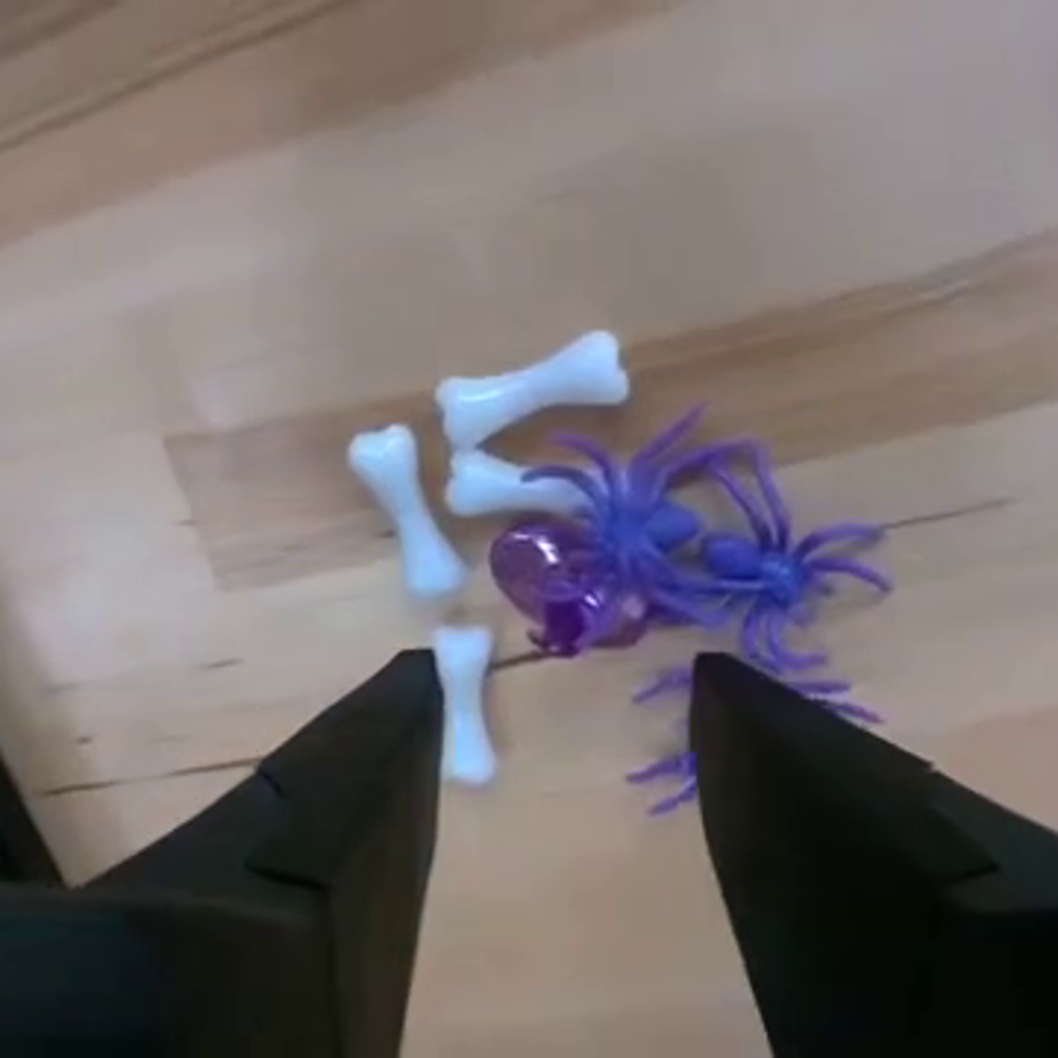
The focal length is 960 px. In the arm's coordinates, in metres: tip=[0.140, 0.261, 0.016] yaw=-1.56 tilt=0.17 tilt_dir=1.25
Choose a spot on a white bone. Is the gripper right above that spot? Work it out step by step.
White bone: pixel (580, 377)
Going straight down, the gripper lands at: (592, 627)
Error right in the picture ~ -0.002 m
Error up in the picture ~ 0.034 m
Picture right, in the arm's axes = (cos(yaw), sin(yaw)) = (cos(-1.56), sin(-1.56)) = (0.011, -1.000)
Picture up, in the arm's axes = (-sin(yaw), cos(yaw)) = (1.000, 0.011)
Move = error right * picture right + error up * picture up = -0.002 * (0.011, -1.000) + 0.034 * (1.000, 0.011) = (0.034, 0.002) m
New position = tip + move = (0.140, 0.261) + (0.034, 0.002) = (0.174, 0.263) m
Length of the move = sqrt(0.034**2 + 0.002**2) = 0.034 m
Lined up (within 0.02 m)? 0.034 >= 0.02, so no
